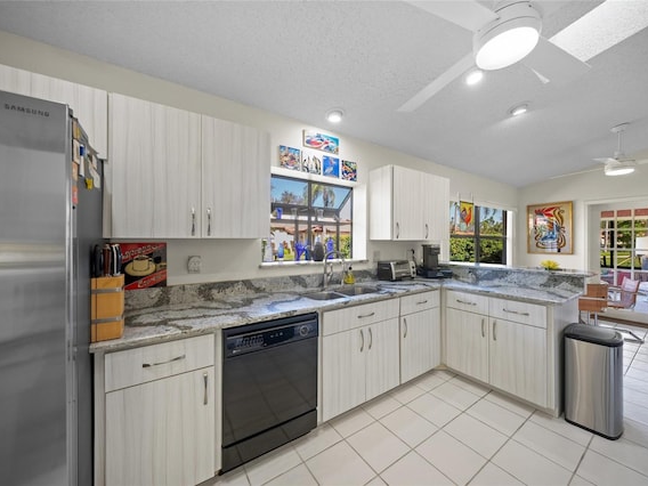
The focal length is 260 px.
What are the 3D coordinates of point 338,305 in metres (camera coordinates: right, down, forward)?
(0.11, 0.46, 1.94)

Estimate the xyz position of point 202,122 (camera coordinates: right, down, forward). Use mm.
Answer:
(-807, -800, 1748)

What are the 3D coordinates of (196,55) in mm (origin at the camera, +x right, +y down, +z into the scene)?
(-828, -1223, 1714)

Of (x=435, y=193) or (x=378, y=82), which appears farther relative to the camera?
(x=435, y=193)

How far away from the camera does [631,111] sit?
2868 mm

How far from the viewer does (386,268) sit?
3031mm

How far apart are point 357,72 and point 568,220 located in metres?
5.17

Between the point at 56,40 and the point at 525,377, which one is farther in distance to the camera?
the point at 525,377

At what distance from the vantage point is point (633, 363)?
2.95m

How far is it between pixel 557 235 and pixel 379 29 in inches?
212

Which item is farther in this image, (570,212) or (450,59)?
(570,212)

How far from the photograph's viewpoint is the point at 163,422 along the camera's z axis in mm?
1331

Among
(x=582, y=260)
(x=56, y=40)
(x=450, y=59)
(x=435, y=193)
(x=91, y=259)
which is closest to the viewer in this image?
(x=91, y=259)

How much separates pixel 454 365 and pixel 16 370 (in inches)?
120

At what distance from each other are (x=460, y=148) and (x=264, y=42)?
2.81 m

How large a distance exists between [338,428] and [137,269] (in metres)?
1.84

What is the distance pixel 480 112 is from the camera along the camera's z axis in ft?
8.68

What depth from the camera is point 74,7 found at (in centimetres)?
136

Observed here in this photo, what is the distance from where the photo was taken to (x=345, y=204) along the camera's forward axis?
315cm

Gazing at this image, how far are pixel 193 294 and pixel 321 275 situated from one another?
1197 mm

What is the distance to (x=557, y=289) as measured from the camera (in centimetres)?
245

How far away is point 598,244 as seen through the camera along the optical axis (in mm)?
4630

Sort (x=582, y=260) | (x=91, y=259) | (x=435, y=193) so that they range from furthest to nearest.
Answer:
(x=582, y=260) → (x=435, y=193) → (x=91, y=259)
